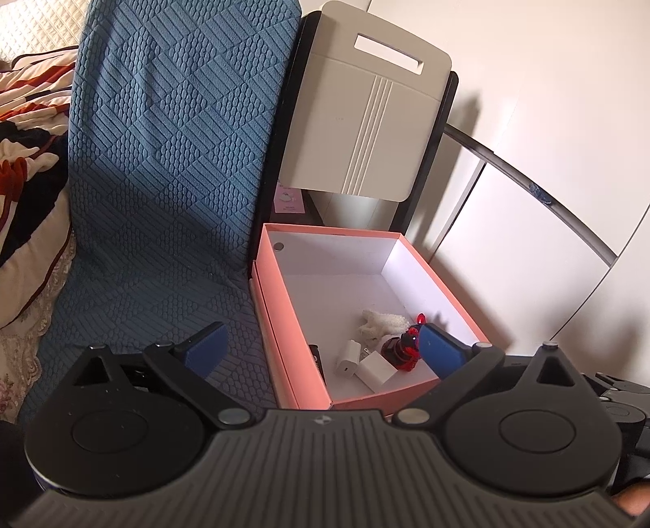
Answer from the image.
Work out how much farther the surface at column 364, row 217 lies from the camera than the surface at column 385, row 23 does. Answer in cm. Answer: 71.1 cm
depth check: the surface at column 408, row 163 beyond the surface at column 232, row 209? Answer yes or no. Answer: Yes
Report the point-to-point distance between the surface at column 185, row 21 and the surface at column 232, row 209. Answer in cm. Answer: 33.9 cm
